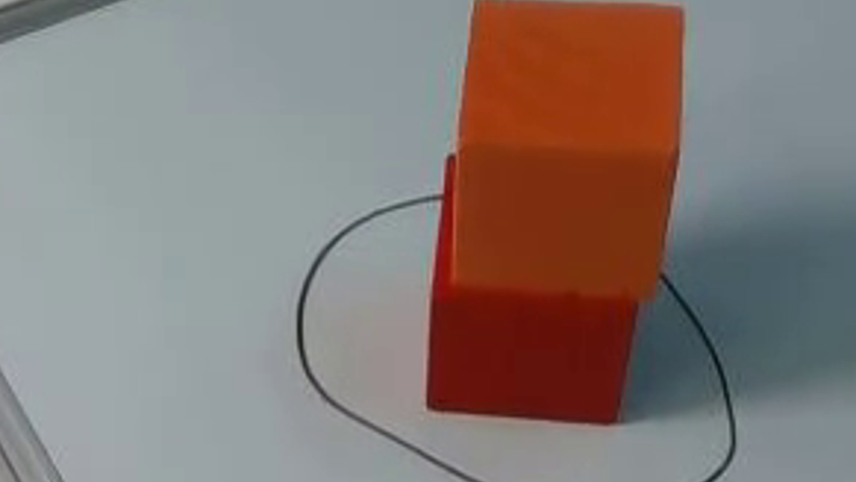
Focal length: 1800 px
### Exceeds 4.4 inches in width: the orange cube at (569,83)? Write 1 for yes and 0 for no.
0

